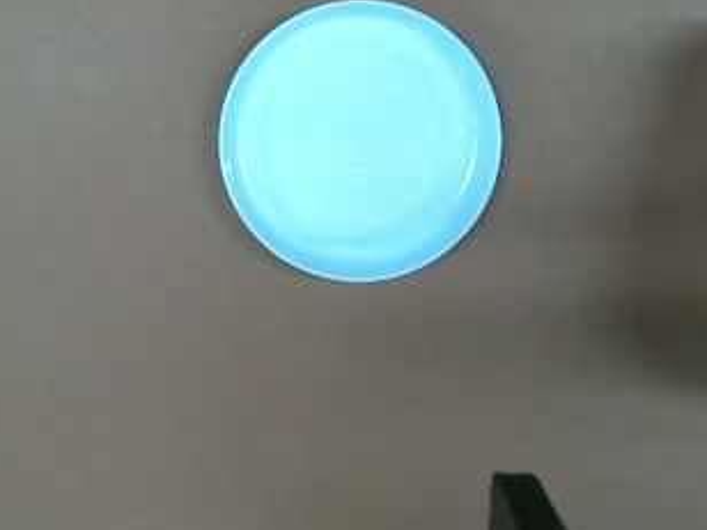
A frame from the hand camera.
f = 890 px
- What's the depth to pixel x=517, y=528?
- 0.137m.
- camera to pixel x=434, y=118 distance pls
- 0.598m.
- What's the distance from my viewpoint to pixel x=483, y=505?
- 0.653m.
- Give an estimate of the distance between pixel x=317, y=398 and pixel x=239, y=515.
- 0.101m.
